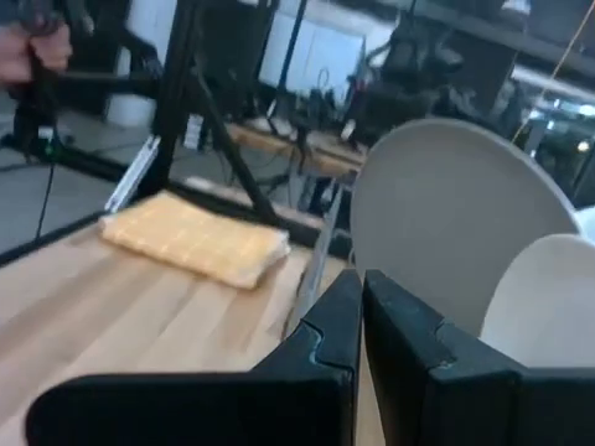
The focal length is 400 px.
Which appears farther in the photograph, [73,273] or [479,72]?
[479,72]

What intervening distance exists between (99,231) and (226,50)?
2970mm

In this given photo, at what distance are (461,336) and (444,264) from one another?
1.026 ft

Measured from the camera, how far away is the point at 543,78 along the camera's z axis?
3552 mm

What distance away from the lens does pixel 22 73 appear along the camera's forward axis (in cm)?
64.3

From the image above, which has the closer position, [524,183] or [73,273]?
[524,183]

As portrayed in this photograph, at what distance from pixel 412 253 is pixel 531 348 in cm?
14.1

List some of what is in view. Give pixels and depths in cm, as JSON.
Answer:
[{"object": "white plate", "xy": [584, 309], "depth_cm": 23.4}]

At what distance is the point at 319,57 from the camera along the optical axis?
11.191 ft

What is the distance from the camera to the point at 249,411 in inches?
1.41

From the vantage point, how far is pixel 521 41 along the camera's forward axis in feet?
11.485

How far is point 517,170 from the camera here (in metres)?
0.258

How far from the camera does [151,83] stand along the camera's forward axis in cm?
70.2

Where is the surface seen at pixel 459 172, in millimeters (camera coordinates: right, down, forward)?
(128, -40, 308)

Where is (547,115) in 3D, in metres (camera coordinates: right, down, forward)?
(2.377, -1.023, 3.622)

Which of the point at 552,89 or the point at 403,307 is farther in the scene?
the point at 552,89

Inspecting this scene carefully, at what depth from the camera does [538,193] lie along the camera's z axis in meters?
0.248

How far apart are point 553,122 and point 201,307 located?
418.4 cm
